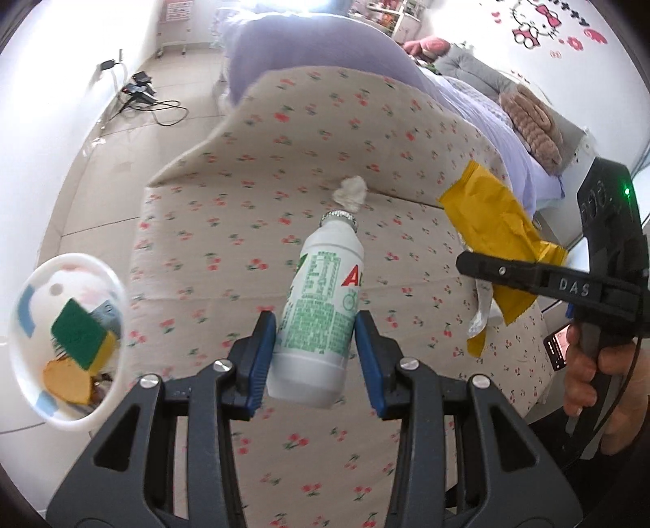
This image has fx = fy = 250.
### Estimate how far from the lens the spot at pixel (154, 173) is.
26.6 in.

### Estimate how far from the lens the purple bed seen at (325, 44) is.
8.0 in.

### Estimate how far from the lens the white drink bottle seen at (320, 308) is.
4.5 in.

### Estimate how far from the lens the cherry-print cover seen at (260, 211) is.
10.4 in.

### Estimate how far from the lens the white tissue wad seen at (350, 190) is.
11.5 in.

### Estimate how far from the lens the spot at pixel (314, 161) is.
11.0 in.

